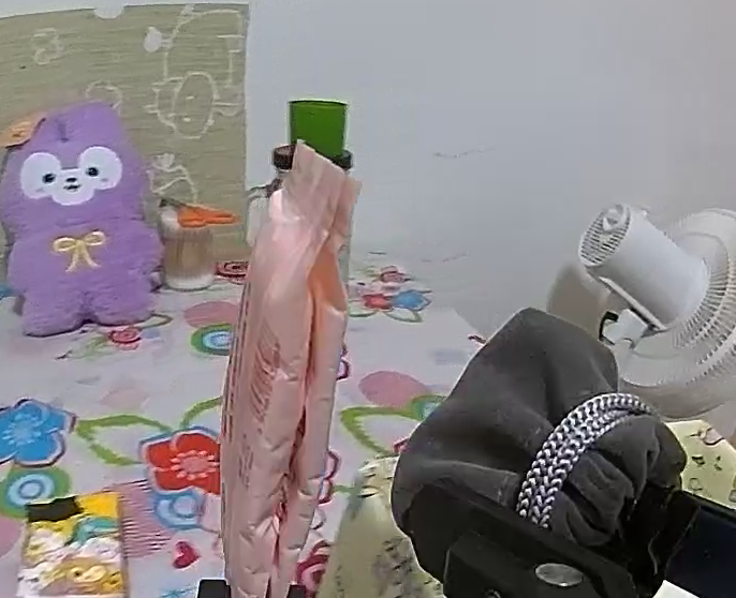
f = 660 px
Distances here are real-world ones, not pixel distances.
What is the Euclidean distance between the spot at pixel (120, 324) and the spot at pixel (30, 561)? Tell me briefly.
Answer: About 31.0 centimeters.
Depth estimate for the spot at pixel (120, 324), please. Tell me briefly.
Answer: Around 54.7 centimeters.
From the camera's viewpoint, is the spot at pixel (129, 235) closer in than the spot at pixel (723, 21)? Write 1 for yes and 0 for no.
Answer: 1
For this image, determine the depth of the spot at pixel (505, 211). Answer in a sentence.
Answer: It's about 84.5 centimeters away.
